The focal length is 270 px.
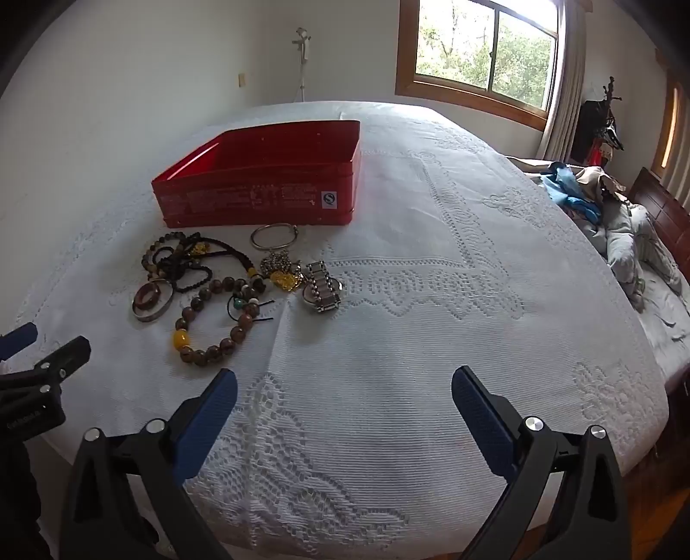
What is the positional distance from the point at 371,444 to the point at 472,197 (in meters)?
0.337

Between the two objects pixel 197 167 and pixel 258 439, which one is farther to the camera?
pixel 197 167

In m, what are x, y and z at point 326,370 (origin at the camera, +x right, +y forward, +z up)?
(-0.011, 0.161, -0.048)

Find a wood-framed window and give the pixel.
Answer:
(483,51)

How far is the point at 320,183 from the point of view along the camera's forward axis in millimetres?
237

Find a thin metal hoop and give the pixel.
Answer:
[274, 236]

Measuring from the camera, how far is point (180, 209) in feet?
0.864

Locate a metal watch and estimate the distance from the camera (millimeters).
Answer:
(324, 288), 188 millimeters

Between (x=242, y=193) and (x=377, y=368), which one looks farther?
(x=242, y=193)

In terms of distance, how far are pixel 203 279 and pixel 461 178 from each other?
395 mm

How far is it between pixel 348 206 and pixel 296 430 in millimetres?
209

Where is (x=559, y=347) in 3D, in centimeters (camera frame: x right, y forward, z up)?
(18.2, 16.5, -4.5)

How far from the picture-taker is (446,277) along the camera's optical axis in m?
0.216

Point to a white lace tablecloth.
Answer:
(432, 344)

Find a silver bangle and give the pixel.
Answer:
(151, 309)

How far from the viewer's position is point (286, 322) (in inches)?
7.32

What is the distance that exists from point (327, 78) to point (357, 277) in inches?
76.89

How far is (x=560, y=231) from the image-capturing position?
0.290m

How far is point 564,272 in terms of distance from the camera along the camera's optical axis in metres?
0.228

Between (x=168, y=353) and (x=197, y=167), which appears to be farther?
(x=197, y=167)

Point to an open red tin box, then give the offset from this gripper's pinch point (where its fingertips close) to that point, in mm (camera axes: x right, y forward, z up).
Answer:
(259,200), offset (-89, 124, 134)

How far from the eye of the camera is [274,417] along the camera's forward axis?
0.139 m

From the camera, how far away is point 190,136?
710mm
